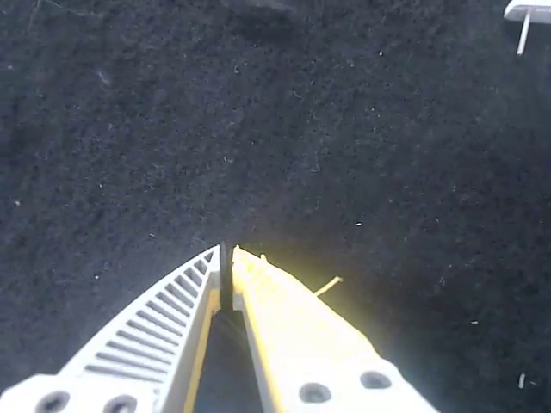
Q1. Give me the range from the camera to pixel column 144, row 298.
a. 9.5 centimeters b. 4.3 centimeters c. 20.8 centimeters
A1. a.

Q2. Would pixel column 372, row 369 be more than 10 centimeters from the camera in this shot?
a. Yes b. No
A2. b.

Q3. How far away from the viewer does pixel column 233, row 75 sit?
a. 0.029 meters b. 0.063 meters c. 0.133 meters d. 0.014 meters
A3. c.

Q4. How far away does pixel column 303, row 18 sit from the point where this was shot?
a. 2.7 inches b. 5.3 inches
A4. b.

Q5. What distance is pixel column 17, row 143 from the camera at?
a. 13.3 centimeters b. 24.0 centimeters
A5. a.

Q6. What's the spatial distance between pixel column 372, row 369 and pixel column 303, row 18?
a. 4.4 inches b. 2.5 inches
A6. a.

